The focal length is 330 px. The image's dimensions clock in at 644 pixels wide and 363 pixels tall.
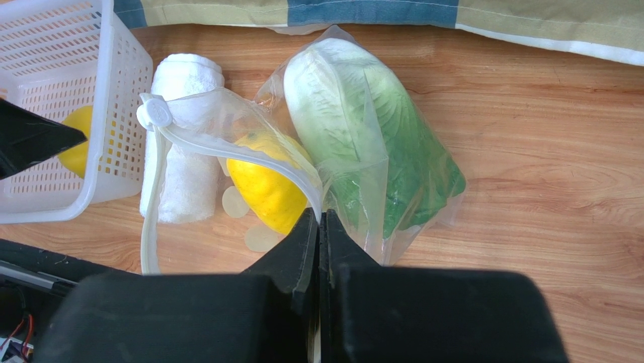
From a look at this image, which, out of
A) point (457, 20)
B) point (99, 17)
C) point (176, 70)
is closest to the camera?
point (457, 20)

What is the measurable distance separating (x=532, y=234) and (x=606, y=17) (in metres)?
0.17

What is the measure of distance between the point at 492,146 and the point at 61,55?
57.5 cm

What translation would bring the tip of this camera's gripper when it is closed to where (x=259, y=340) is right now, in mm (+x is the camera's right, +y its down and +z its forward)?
(-5, -1, -116)

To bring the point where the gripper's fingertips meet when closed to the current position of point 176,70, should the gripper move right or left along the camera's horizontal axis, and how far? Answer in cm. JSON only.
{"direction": "left", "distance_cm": 15.5}

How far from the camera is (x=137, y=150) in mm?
385

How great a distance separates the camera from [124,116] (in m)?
0.36

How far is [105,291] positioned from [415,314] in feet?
0.10

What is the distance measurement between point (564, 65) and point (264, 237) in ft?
1.12

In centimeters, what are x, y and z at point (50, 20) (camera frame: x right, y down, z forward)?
(-33.2, -19.8, 39.8)

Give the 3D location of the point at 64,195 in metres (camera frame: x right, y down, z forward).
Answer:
(-0.362, 0.021, 0.459)

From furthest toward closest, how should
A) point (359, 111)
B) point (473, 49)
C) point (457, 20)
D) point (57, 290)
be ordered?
1. point (57, 290)
2. point (473, 49)
3. point (457, 20)
4. point (359, 111)

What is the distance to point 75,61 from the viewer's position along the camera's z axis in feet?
1.53

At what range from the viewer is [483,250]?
29.6 cm

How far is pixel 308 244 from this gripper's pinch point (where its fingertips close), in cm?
5.0

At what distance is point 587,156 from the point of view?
0.28 meters

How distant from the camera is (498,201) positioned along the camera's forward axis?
298 millimetres

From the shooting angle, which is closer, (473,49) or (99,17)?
(473,49)

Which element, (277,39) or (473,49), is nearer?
(473,49)

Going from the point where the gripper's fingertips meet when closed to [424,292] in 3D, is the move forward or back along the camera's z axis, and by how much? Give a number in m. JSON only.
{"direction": "back", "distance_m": 0.117}

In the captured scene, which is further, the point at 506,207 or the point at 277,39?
the point at 277,39

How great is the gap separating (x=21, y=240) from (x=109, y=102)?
1.048 ft

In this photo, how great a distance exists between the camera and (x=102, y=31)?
33.5 centimetres

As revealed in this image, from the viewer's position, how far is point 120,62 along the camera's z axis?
0.35m

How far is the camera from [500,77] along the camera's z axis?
31.3 cm

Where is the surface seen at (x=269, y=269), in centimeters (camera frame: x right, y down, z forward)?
(-1.2, 2.2, 8.1)

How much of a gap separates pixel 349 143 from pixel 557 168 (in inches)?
8.39
